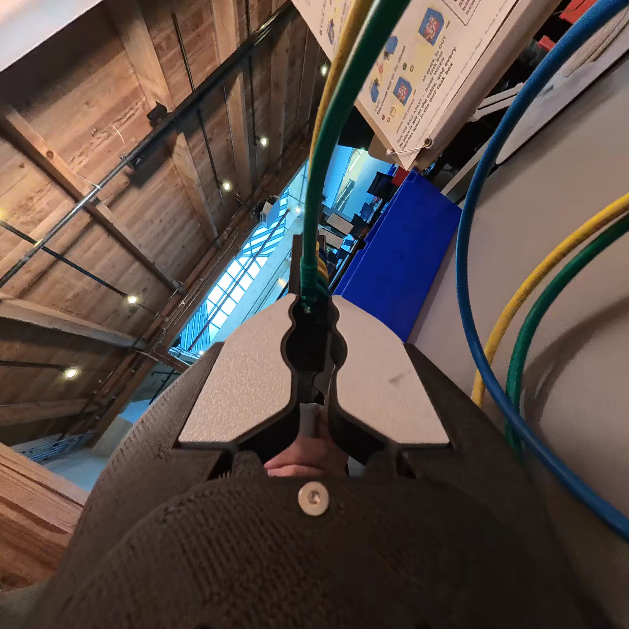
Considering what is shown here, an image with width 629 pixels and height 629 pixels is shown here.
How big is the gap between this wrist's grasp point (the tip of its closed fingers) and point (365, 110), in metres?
0.420

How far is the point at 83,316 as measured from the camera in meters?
3.609

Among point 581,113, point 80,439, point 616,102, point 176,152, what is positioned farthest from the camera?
point 80,439

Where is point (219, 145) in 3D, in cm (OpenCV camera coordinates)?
(-154.8, -275.6, 430.6)

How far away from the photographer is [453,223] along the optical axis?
1.289ft

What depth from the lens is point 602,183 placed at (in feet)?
0.585

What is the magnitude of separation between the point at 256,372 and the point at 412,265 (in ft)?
1.068

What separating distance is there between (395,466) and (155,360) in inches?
230.17

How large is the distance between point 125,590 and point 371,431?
0.169 feet

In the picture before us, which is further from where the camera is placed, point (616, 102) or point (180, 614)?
point (616, 102)

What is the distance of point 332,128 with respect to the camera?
0.073 metres

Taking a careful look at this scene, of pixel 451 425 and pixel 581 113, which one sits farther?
pixel 581 113

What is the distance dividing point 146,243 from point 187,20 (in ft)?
8.669

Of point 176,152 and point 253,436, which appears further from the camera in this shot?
point 176,152

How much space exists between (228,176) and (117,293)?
9.307 feet

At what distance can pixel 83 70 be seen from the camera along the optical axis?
7.171ft

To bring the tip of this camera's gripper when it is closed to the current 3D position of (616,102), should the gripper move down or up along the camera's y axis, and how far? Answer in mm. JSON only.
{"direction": "up", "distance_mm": 163}

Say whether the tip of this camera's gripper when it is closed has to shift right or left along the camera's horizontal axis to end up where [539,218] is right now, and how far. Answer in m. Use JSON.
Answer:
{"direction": "right", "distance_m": 0.189}

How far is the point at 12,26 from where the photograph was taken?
3.303 feet

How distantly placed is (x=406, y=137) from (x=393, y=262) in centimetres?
17.9

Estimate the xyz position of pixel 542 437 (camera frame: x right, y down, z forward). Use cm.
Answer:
(10.8, 5.9, 12.6)

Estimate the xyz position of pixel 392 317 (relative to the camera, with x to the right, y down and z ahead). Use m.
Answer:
(0.099, 0.004, 0.335)

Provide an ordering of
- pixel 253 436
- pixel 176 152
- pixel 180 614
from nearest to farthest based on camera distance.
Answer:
pixel 180 614 < pixel 253 436 < pixel 176 152

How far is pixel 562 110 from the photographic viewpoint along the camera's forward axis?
0.292m

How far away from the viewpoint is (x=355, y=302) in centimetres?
32.4

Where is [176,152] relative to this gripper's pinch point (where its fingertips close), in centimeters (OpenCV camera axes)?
(-180.0, -209.4, 328.6)

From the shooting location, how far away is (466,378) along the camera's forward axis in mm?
197
